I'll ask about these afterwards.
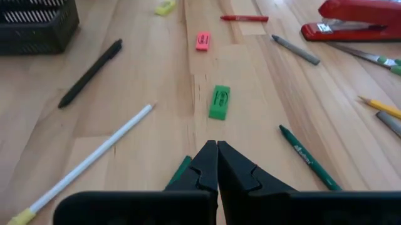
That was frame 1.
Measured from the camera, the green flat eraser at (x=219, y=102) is 24.8 cm away.
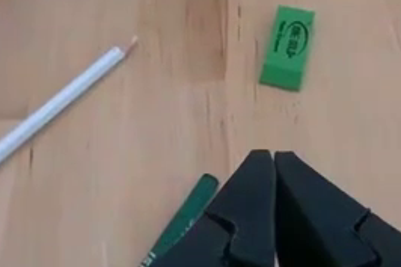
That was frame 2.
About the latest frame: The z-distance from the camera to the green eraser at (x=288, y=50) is 24.4 cm.
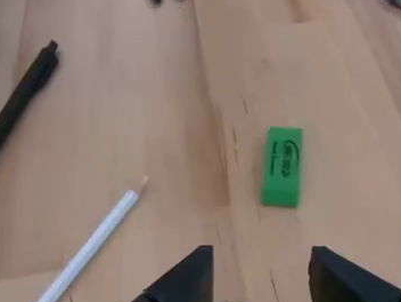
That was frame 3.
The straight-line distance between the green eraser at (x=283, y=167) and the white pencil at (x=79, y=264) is 11.9 cm.
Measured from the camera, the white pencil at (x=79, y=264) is 19.0 cm away.
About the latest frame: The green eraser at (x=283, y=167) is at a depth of 20.5 cm.
